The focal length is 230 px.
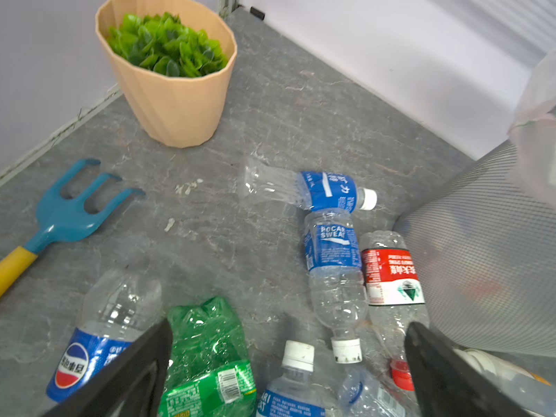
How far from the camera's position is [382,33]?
1.605 ft

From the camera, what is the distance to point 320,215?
0.970ft

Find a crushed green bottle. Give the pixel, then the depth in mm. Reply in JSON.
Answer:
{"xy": [208, 335], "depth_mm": 226}

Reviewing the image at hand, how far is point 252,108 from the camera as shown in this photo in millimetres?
409

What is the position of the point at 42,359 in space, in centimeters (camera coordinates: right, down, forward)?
(-21.0, 12.6, 21.4)

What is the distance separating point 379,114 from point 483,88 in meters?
0.216

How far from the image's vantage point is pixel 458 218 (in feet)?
0.907

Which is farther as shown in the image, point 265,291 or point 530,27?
point 530,27

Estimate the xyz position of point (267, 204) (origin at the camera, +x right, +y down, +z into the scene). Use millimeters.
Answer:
(-15, -6, 341)

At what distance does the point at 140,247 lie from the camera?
0.891ft

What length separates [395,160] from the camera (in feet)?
1.527

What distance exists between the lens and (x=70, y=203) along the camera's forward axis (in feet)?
0.827

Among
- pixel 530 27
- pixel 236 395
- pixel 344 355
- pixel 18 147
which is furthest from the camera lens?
pixel 530 27

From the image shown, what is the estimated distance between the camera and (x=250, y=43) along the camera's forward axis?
48.1cm

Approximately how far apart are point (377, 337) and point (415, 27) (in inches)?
21.23

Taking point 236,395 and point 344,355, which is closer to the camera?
point 236,395

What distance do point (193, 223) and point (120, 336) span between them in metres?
0.136

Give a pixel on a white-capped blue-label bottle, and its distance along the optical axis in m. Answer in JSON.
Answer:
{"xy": [295, 393], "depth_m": 0.220}

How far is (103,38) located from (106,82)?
15.6cm
